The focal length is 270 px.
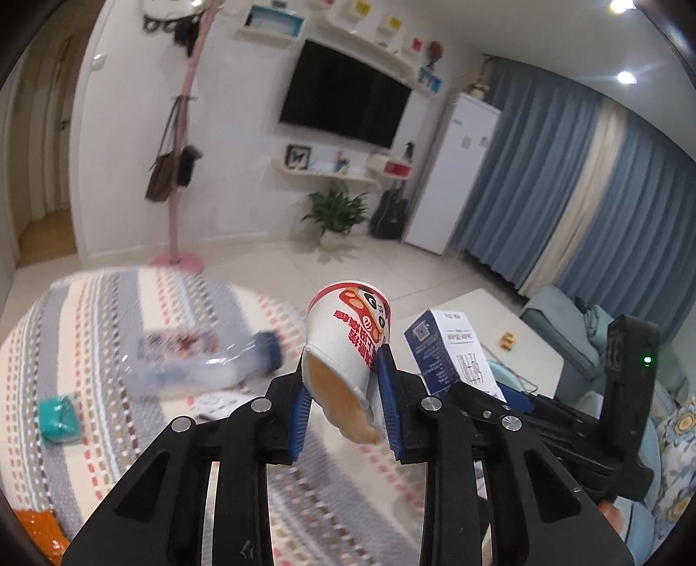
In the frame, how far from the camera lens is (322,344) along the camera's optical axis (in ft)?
0.35

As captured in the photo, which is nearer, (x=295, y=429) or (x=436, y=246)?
(x=295, y=429)

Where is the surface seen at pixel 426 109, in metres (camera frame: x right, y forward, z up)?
(0.755, 2.072, 1.716)

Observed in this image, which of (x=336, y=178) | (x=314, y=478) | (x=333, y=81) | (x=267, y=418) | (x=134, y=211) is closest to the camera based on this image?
(x=267, y=418)

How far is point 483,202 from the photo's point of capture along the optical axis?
2.45 metres

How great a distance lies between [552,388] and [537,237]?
1.82m

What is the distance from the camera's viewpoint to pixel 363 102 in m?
1.62

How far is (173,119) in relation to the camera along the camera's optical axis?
35.61 inches

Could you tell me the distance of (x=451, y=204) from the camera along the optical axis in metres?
2.39

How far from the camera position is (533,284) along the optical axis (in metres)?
2.20

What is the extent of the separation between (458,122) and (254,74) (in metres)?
1.80

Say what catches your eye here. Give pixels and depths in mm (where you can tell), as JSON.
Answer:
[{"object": "striped rug", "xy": [86, 327]}, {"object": "pink coat stand", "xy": [176, 257], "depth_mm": 1372}, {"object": "clear plastic bottle", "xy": [196, 361]}, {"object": "sofa", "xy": [566, 322], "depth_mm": 1360}, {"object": "teal packet", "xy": [58, 416]}, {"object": "white low table", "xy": [513, 343], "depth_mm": 1008}]

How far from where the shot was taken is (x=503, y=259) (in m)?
2.43

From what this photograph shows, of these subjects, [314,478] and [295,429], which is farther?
[314,478]

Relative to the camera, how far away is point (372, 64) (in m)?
1.48

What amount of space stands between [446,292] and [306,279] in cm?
117.9

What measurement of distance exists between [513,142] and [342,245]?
2.10 meters

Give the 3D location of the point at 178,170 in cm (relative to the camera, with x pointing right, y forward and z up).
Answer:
(-84.3, 104.0, 58.2)
